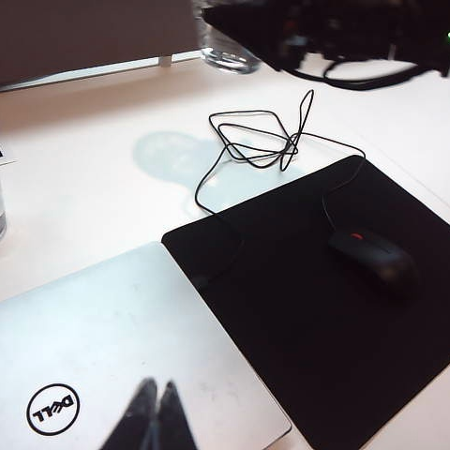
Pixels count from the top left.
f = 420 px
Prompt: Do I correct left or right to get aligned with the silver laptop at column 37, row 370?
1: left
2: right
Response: 1

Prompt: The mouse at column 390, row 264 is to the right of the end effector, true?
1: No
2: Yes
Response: 2

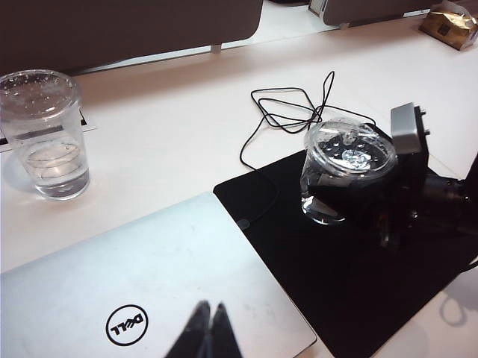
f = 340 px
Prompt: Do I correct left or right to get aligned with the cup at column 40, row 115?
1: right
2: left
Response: 2

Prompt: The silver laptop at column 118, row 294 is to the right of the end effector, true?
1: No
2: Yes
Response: 1

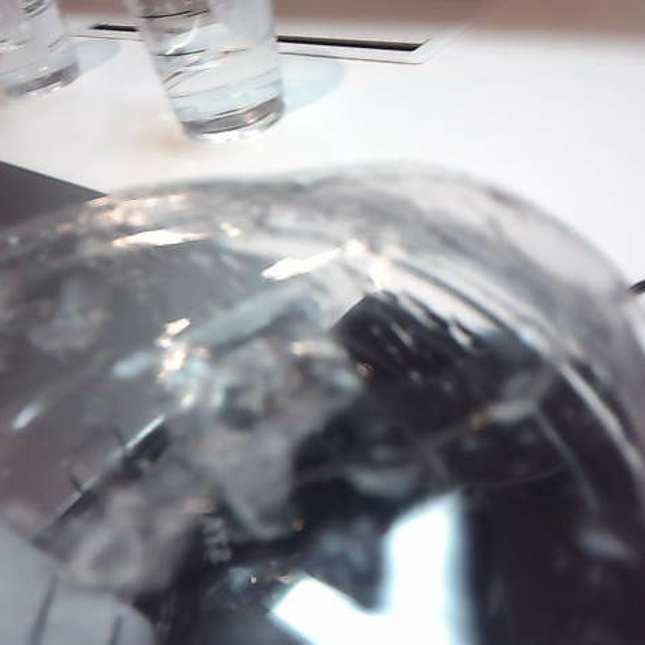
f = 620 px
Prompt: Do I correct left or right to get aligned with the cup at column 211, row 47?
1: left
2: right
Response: 1

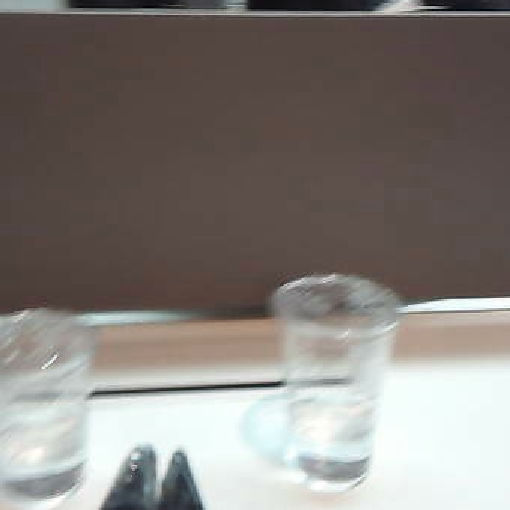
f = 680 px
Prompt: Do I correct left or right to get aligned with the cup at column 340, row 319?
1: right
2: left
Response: 1

